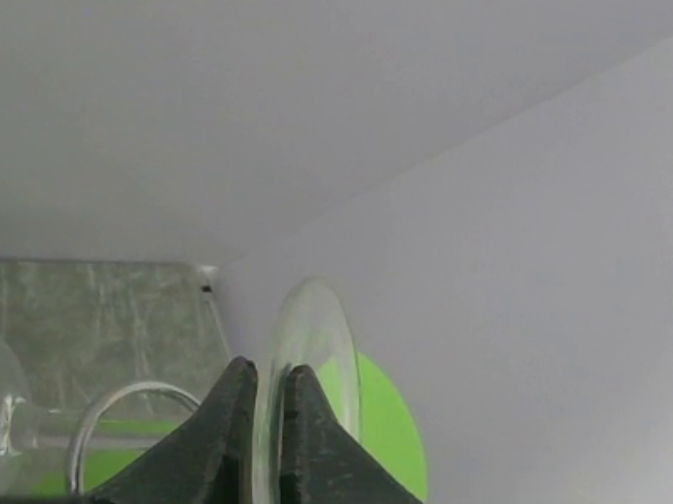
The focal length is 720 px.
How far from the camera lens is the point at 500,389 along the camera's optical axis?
72.0cm

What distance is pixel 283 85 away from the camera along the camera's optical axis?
485 mm

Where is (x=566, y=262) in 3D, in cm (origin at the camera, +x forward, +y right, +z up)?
(69.6, 21.9, -1.1)

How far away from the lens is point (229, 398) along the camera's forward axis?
0.12 meters

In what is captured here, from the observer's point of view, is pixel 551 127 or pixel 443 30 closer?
pixel 443 30

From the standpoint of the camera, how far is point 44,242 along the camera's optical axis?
23.14 inches

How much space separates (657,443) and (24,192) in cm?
57.5

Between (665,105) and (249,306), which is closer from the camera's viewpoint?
(665,105)

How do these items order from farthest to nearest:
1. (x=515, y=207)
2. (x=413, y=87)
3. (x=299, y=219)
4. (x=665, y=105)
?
1. (x=299, y=219)
2. (x=515, y=207)
3. (x=665, y=105)
4. (x=413, y=87)

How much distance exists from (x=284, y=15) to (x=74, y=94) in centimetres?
12.5

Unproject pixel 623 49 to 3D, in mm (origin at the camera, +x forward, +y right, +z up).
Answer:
(653, 252, 178)

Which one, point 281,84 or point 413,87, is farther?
point 413,87

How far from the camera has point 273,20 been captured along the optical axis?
1.328ft

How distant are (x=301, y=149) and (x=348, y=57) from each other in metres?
0.14

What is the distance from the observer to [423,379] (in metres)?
0.76

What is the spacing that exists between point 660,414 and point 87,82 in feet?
1.83

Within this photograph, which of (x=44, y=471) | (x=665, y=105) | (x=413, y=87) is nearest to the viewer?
(x=44, y=471)

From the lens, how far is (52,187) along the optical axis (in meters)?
0.50

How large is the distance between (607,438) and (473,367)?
14.0cm

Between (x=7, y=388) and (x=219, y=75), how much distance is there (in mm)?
232

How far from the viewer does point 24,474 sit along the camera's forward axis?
1.347 ft

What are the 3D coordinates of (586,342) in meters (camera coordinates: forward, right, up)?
(0.686, 0.236, -0.087)

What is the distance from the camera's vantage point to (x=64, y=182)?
0.50 m
